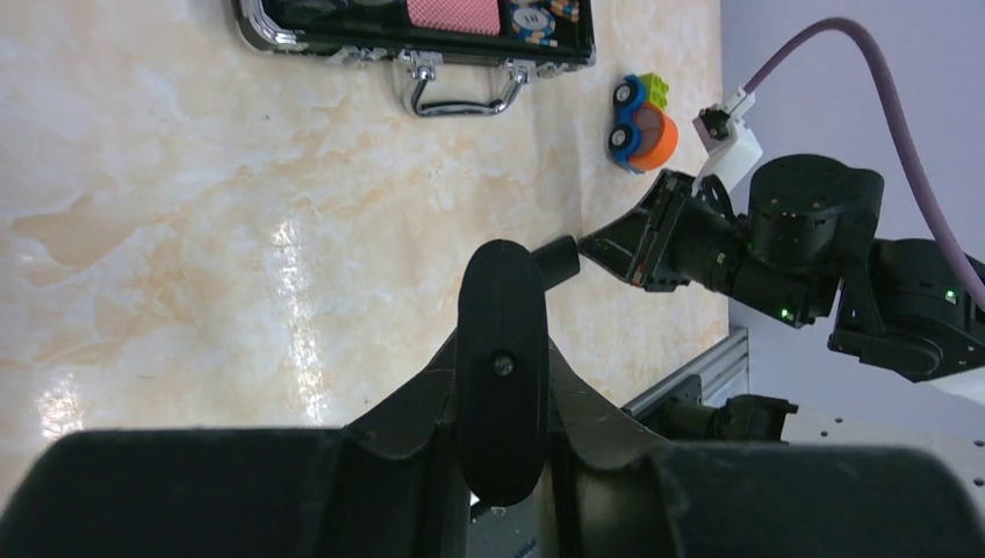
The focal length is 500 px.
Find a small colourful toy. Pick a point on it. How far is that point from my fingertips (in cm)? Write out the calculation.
Where the fingertips would meet: pixel (500, 344), depth ≈ 14.9 cm
Small colourful toy: pixel (645, 128), depth ≈ 51.4 cm
Ahead = object depth - fingertip depth = 51.4 - 14.9 = 36.5 cm
Right of the fingertips ≈ 14.8 cm
Down from the fingertips ≈ -17.4 cm
Distance = √(ahead² + right² + down²) = √(36.5² + 14.8² + (-17.4)²) = 43.1 cm
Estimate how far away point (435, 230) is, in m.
0.37
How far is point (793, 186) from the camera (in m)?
0.30
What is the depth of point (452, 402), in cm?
9.6
